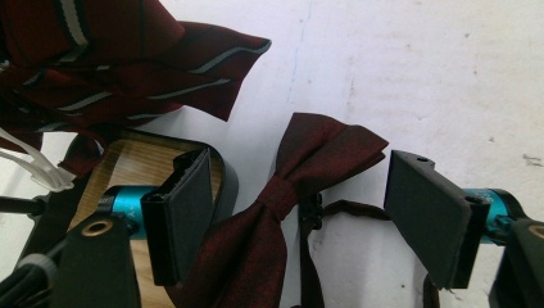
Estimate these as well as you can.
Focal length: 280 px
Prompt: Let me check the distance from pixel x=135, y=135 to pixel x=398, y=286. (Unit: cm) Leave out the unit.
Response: 16.8

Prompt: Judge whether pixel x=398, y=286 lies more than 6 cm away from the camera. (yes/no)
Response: Yes

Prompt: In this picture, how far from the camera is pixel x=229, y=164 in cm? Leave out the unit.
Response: 15.8

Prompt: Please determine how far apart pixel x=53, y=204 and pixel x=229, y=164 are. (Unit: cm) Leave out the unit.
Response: 10.2

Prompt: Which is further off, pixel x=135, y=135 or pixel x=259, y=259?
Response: pixel x=135, y=135

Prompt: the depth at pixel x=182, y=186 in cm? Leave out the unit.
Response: 7.9

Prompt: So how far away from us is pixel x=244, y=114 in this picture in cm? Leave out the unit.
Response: 18.3

